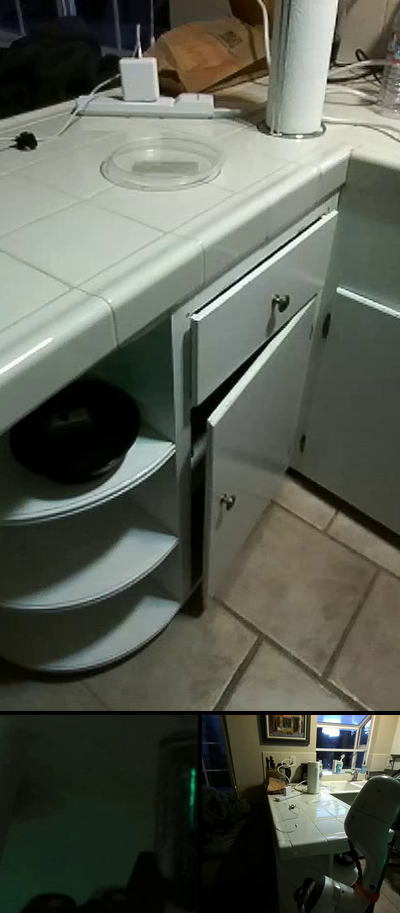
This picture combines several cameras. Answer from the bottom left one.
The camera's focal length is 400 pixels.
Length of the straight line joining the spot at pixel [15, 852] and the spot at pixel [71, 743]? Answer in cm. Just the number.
23.6
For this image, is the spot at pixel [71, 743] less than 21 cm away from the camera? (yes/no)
no
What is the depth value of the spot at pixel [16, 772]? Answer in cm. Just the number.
28.8
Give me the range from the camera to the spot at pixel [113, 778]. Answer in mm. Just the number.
376
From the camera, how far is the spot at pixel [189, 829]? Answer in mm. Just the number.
137
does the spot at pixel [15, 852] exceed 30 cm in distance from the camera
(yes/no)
yes
